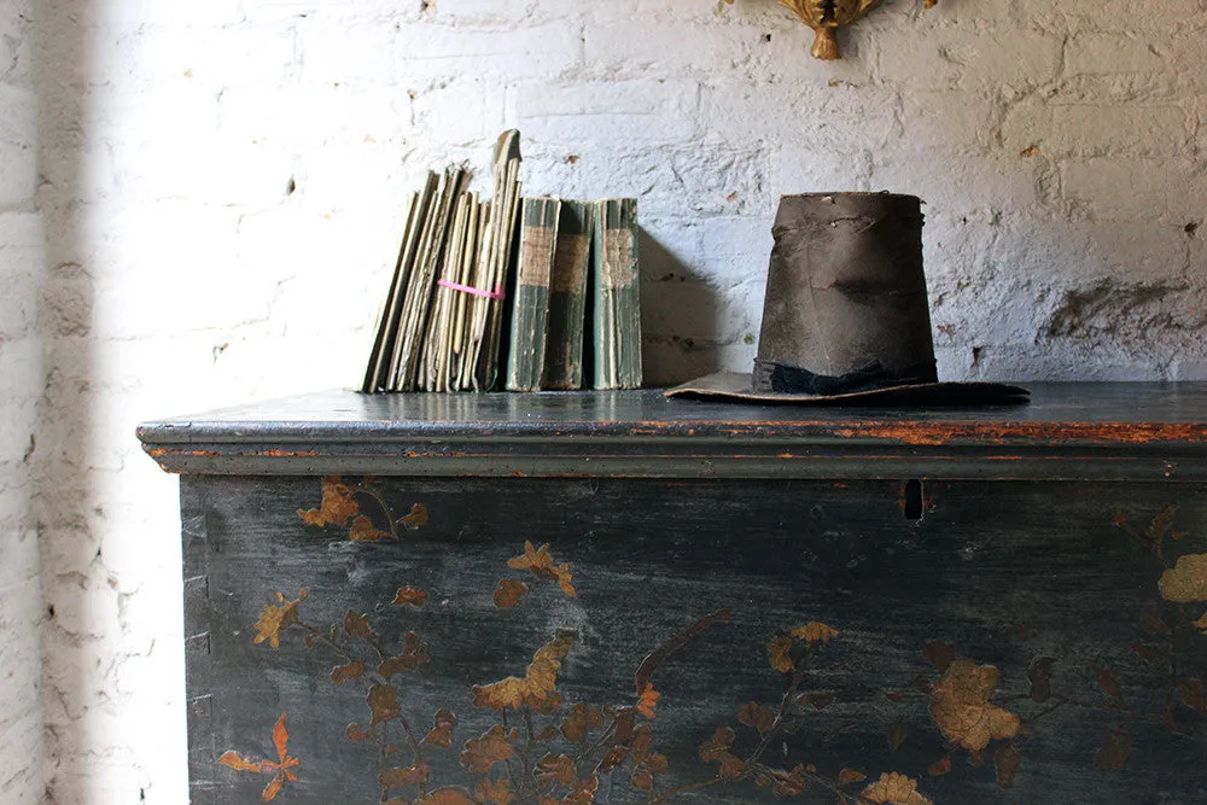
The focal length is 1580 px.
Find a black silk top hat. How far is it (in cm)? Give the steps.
Location: (847, 313)
Edges: (844, 403), (847, 193)
Apparent size = sqrt((847 - 844)^2 + (403 - 193)^2) = 210 px
Physical size ≈ 17.2 cm
Distance from the camera = focal length * physical size / apparent size = 1580 * 17.2 / 210 = 129.4 cm
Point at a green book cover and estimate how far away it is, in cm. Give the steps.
Location: (531, 292)
Edges: (522, 389), (541, 198)
Apparent size = sqrt((541 - 522)^2 + (389 - 198)^2) = 192 px
Physical size ≈ 17.2 cm
Distance from the camera = focal length * physical size / apparent size = 1580 * 17.2 / 192 = 141.5 cm
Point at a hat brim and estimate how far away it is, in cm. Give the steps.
Location: (872, 397)
Edges: (665, 394), (1027, 397)
Apparent size = sqrt((1027 - 665)^2 + (397 - 394)^2) = 362 px
Physical size ≈ 28.3 cm
Distance from the camera = focal length * physical size / apparent size = 1580 * 28.3 / 362 = 123.5 cm
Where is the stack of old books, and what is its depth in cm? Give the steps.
Location: (509, 290)
Edges: (382, 307), (637, 278)
Apparent size = sqrt((637 - 382)^2 + (307 - 278)^2) = 257 px
Physical size ≈ 23.3 cm
Distance from the camera = focal length * physical size / apparent size = 1580 * 23.3 / 257 = 143.2 cm
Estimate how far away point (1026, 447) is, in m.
1.112
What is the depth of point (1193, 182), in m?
1.486
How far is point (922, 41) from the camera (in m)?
1.514
